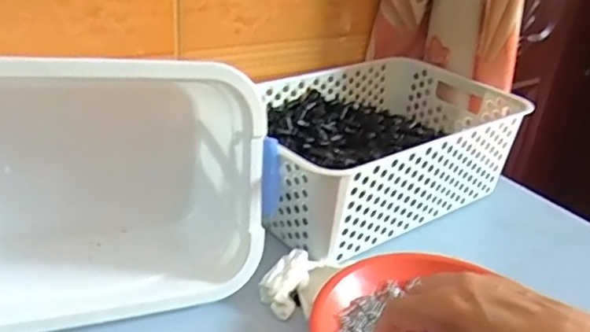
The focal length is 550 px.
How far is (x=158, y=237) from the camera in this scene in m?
0.510

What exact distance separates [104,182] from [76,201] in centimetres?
2.9

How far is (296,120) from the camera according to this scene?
0.605 m

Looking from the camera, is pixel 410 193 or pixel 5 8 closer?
pixel 5 8

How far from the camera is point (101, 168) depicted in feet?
1.647

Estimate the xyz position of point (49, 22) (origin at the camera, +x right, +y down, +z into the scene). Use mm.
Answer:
(-214, -125, 480)

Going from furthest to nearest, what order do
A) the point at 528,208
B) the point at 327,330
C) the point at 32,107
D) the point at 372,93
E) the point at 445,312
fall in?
the point at 372,93 → the point at 528,208 → the point at 32,107 → the point at 327,330 → the point at 445,312

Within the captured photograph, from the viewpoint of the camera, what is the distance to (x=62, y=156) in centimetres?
48.7

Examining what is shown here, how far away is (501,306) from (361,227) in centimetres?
20.4

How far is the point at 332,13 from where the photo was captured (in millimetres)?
639

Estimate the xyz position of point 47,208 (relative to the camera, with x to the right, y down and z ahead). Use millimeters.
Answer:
(-220, 38, 490)

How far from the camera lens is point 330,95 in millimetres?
663

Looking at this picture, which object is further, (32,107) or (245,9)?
(245,9)

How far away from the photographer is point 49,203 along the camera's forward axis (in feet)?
1.609

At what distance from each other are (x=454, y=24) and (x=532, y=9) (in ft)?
2.003

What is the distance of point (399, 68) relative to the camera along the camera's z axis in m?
0.714

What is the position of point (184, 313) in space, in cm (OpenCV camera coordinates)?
(-8.9, 11.9, 44.5)

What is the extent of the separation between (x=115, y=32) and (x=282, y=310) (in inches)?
11.58

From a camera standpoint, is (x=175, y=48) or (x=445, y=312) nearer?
(x=445, y=312)

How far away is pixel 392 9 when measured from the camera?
659 millimetres

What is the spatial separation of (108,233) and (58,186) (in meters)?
0.062

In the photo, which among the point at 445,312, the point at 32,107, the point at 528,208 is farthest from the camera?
the point at 528,208

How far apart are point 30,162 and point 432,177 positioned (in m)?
0.367
